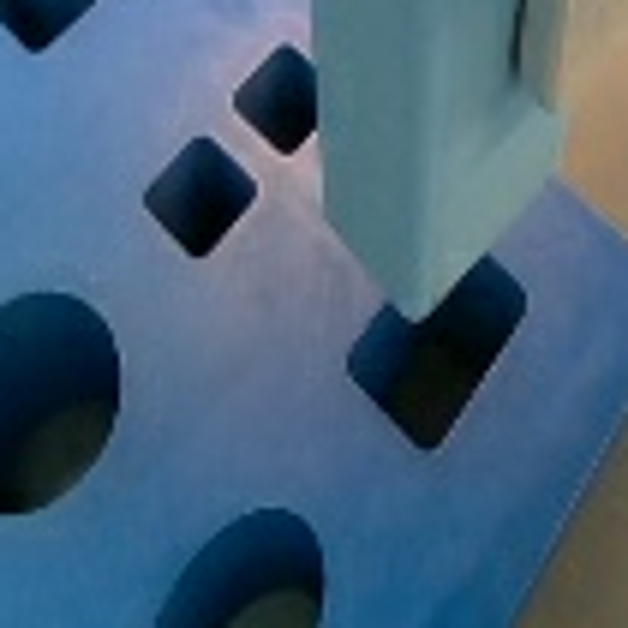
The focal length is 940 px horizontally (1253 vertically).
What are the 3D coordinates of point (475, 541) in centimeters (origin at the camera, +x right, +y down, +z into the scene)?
(3.7, 3.8, 21.7)

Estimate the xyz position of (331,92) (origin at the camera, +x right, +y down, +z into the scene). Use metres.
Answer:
(0.003, -0.026, 0.143)

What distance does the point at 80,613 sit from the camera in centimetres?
21.7

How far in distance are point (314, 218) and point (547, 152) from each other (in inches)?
3.91

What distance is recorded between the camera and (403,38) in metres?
0.121

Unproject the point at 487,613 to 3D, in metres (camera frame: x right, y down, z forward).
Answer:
(0.039, 0.049, 0.211)

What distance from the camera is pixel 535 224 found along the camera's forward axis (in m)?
0.245

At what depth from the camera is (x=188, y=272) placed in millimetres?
245

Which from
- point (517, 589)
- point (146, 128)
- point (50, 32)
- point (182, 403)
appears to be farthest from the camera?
point (50, 32)

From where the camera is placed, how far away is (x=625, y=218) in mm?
301

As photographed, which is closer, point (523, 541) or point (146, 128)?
point (523, 541)

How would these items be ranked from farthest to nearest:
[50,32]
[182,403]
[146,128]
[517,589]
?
[50,32] > [146,128] > [182,403] > [517,589]

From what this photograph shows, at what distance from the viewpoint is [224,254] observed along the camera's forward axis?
9.69 inches

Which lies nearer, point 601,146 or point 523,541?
point 523,541

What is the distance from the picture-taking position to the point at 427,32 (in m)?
0.119

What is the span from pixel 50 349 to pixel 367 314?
0.285ft

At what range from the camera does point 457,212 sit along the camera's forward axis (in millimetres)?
148

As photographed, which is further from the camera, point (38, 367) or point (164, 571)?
point (38, 367)

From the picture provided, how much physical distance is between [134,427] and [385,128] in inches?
4.52

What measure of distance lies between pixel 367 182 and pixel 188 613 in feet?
0.370

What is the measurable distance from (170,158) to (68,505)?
0.073 m

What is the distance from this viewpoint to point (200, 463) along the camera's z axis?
22.7 centimetres

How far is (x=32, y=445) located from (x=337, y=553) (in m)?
0.104
